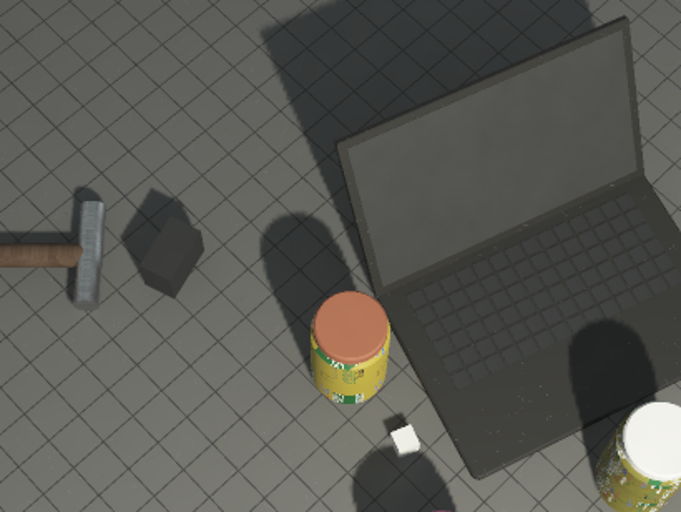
* **the block at (171, 256) depth estimate:** 147 cm
* **distance camera to the laptop at (532, 251):** 152 cm
* **depth at the point at (427, 444):** 145 cm
* **the point at (477, 439) camera range:** 144 cm
